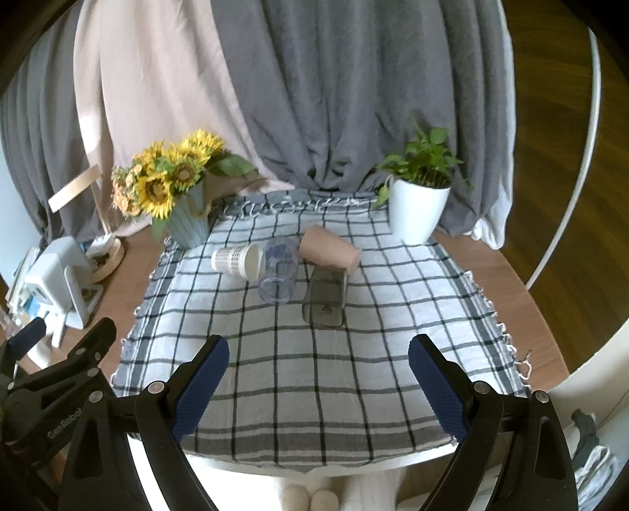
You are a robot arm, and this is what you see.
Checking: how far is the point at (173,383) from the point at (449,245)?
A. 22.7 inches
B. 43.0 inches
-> A
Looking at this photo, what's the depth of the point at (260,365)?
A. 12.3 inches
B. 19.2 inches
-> A
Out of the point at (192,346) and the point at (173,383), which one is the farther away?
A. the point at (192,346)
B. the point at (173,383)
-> A
